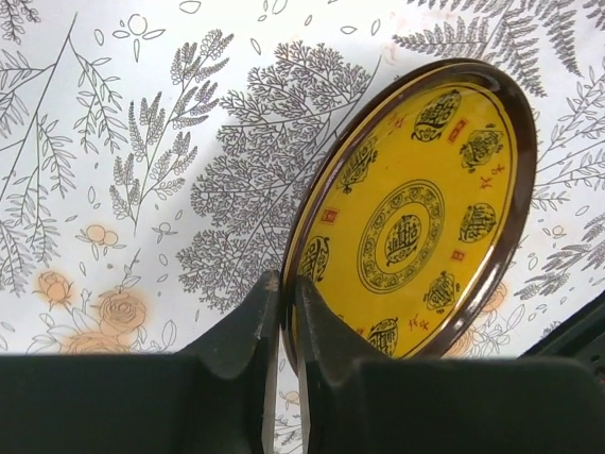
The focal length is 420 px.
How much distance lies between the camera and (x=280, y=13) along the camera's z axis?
0.182 metres

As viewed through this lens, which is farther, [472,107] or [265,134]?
[265,134]

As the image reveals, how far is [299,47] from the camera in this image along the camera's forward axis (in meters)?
0.188

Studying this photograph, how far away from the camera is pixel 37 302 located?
0.233 meters

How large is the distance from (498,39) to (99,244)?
224mm

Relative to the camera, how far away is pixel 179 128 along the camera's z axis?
19.9 centimetres

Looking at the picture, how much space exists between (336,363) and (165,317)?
19.6 cm

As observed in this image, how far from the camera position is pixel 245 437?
0.066 meters

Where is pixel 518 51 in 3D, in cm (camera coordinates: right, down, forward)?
(10.2, -8.3, 19.8)

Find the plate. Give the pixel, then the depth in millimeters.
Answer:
(411, 224), 192 millimeters

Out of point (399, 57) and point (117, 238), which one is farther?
point (117, 238)

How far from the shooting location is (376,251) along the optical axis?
0.185m

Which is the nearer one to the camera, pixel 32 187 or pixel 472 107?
pixel 472 107

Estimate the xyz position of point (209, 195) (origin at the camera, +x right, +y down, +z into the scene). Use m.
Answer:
(-0.048, -0.016, 0.215)

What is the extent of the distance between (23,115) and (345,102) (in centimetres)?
15.1

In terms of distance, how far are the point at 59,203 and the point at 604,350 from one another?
0.355 m

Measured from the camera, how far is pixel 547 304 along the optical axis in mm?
269

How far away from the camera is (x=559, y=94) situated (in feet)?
0.687
